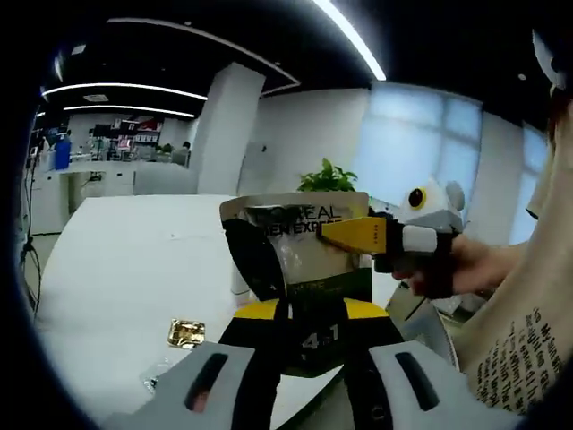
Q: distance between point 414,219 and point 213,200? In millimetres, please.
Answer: 1074 millimetres.
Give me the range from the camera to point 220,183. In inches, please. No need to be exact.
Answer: 110 inches.
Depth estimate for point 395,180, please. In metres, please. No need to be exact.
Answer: 2.09 metres.
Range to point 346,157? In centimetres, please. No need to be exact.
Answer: 243 centimetres.
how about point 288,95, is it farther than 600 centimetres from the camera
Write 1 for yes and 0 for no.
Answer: 0
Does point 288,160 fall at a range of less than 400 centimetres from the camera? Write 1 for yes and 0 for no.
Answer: 1
